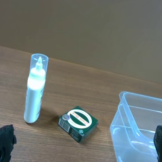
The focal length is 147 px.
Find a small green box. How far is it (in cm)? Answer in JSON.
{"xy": [78, 123], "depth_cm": 30.1}
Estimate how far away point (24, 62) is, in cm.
51.1
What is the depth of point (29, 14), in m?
0.520
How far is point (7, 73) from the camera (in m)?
0.427
